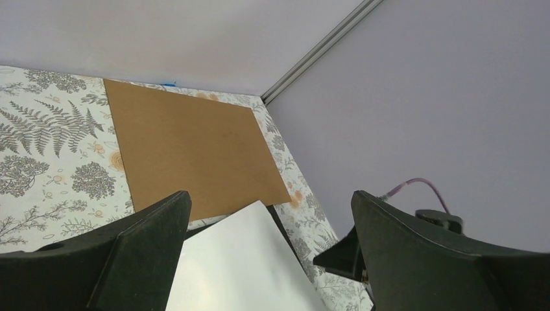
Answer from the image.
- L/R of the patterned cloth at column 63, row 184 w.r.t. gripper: left
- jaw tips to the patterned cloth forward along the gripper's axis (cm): 14
